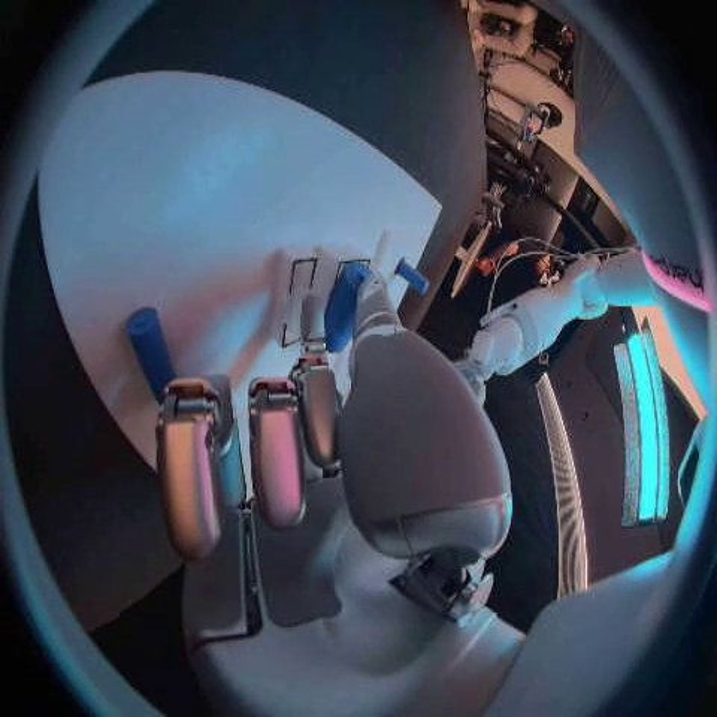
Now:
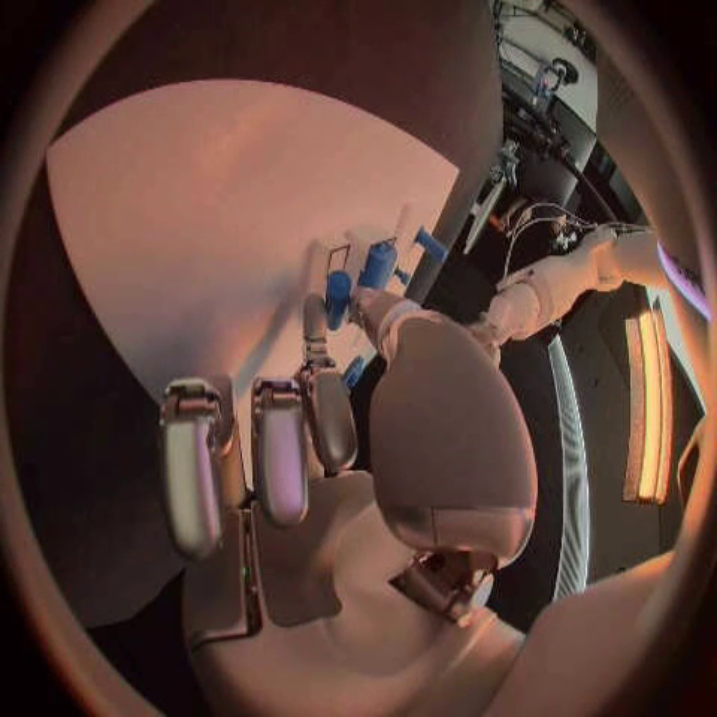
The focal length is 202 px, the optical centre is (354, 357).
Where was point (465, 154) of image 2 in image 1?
[448, 189]
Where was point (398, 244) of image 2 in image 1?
[374, 267]
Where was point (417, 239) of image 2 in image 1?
[398, 270]
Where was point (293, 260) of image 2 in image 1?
[259, 268]
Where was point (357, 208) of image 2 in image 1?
[330, 224]
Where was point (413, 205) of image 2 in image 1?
[392, 233]
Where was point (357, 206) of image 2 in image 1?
[330, 223]
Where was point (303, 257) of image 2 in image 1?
[270, 267]
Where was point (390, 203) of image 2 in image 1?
[367, 226]
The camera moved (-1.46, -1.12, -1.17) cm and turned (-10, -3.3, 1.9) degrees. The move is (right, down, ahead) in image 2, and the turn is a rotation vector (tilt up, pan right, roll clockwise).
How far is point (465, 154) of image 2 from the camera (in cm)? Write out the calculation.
In image 1: (448, 189)
Lens distortion: too large to triangulate
Estimated depth: about 22.4 cm
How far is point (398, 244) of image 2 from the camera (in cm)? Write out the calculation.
In image 1: (374, 267)
Lens distortion: too large to triangulate
Estimated depth: about 20.5 cm
